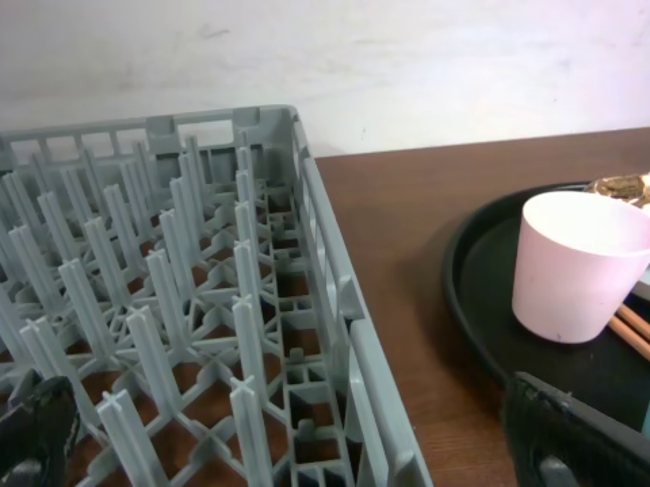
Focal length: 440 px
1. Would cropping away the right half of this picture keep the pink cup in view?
no
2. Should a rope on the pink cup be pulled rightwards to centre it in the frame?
no
